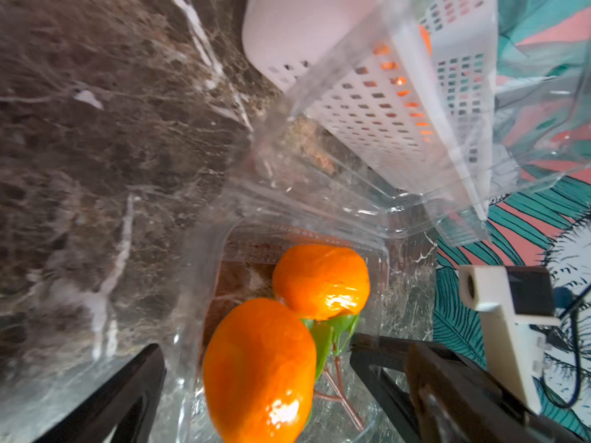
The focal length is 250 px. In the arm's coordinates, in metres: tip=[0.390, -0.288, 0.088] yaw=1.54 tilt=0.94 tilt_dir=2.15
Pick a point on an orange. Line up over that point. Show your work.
Orange: pixel (260, 354)
Where the gripper would land: (192, 310)
Offset right in the picture ≈ 0.010 m
Offset up in the picture ≈ -0.011 m
Picture right, in the arm's axes = (cos(yaw), sin(yaw)) = (cos(1.54), sin(1.54)) = (0.031, 1.000)
Picture up, in the arm's axes = (-sin(yaw), cos(yaw)) = (-1.000, 0.031)
Move = offset right × picture right + offset up × picture up = 0.010 × (0.031, 1.000) + (-0.011) × (-1.000, 0.031) = (0.011, 0.010) m
Target = tip + move = (0.390, -0.288) + (0.011, 0.010) = (0.401, -0.278) m
Distance to move = √(0.011² + 0.010²) = 0.015 m
Lined up already (within 0.02 m)? 0.015 < 0.02, so yes
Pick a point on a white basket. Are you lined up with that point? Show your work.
White basket: pixel (408, 109)
Where the gripper would land: (192, 310)
Offset right in the picture ≈ 0.076 m
Offset up in the picture ≈ 0.104 m
Picture right, in the arm's axes = (cos(yaw), sin(yaw)) = (cos(1.54), sin(1.54)) = (0.031, 1.000)
Picture up, in the arm's axes = (-sin(yaw), cos(yaw)) = (-1.000, 0.031)
Move = offset right × picture right + offset up × picture up = 0.076 × (0.031, 1.000) + 0.104 × (-1.000, 0.031) = (-0.102, 0.079) m
Target = tip + move = (0.390, -0.288) + (-0.102, 0.079) = (0.288, -0.209) m
Distance to move = √((-0.102)² + 0.079²) = 0.129 m
Lined up (within 0.02 m)? 0.129 ≥ 0.02, so no
